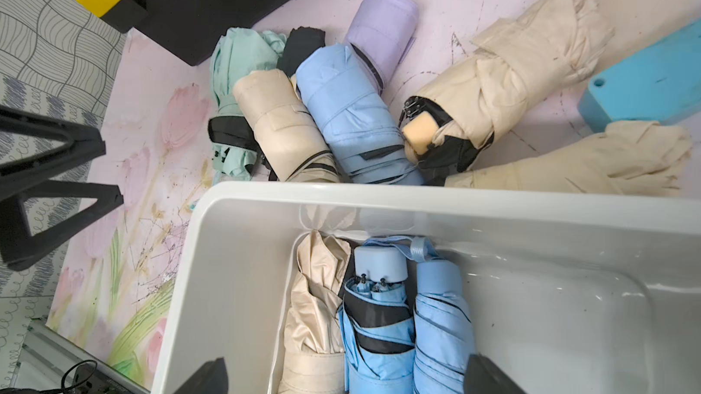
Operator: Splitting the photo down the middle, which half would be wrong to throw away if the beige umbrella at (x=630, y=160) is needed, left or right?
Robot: Right.
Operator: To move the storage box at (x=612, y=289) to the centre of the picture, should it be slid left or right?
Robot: Left.
